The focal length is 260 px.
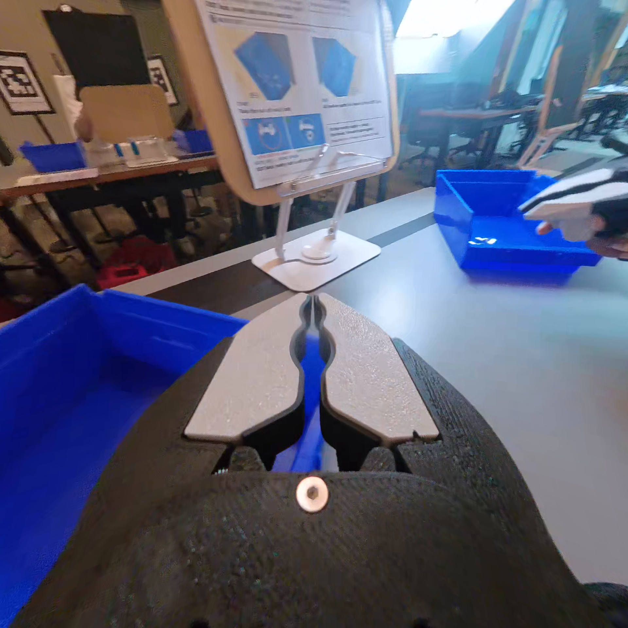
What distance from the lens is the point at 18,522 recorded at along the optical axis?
21.1 centimetres

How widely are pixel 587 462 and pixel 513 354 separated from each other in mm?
126

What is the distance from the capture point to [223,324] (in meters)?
0.248

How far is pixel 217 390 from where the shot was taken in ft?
0.246

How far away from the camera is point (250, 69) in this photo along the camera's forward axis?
298mm

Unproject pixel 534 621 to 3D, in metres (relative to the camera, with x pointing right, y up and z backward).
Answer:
(0.031, -0.043, -0.037)

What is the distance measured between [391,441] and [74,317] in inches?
13.89

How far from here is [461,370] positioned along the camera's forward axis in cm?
31.3

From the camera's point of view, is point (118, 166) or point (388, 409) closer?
point (388, 409)

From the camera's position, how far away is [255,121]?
1.025 feet

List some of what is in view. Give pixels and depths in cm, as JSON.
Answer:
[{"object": "blue bin", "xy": [102, 340], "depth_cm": 31.2}]

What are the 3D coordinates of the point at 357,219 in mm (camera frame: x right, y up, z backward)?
(110, 238, -668)

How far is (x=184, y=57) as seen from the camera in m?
0.261

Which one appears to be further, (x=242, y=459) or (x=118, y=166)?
(x=118, y=166)

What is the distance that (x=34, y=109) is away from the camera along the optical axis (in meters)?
1.817

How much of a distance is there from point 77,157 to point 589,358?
1.876 meters

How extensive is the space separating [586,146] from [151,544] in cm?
681.6

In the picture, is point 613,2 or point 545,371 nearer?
point 545,371
